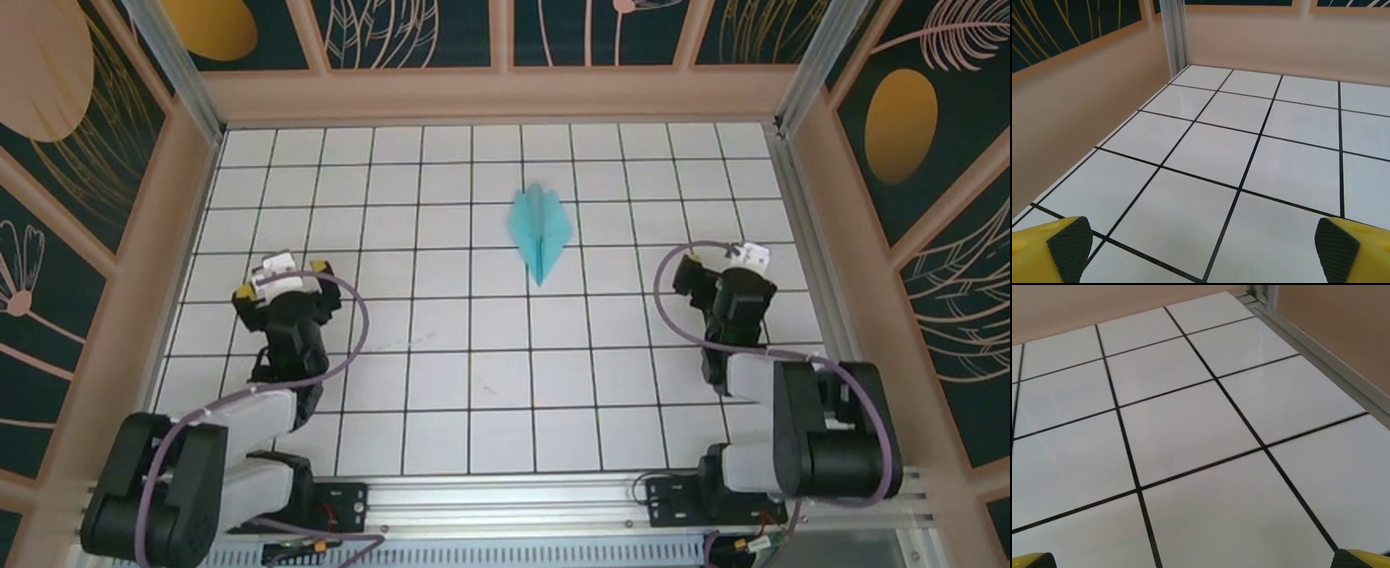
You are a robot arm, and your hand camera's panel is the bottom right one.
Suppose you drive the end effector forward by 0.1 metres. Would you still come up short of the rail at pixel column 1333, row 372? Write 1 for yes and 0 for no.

1

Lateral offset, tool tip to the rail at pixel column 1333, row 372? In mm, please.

Right by 137 millimetres

